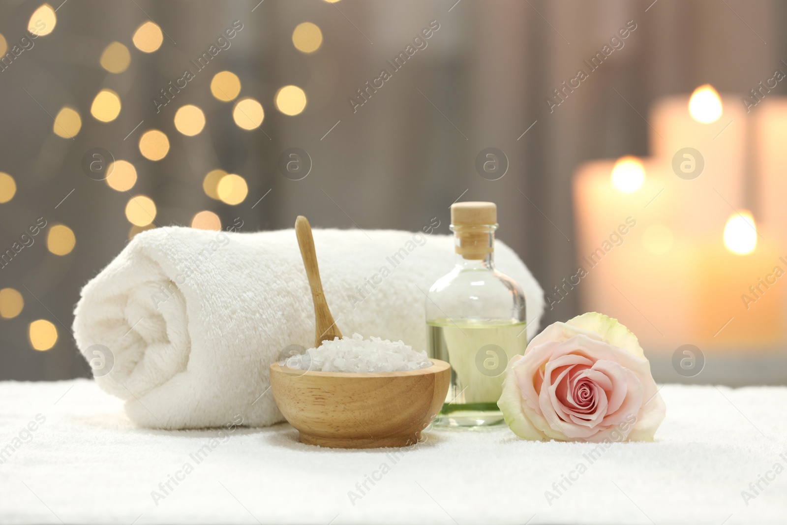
Would you say the glass bottle is behind the spot at <28, 338>, depth-wise, from the camera's view? True or false?
Answer:
False
Estimate the camera's range to the spot at <631, 397>. In millimetres, please. Digits only.
Answer:
503
From the viewpoint of this shot, is the spot at <53, 9> under 2000 millimetres away? True or false?
Answer:
True
From the camera, how far is the rolled white towel? In millimetres, please. Digits only.
Answer:
535
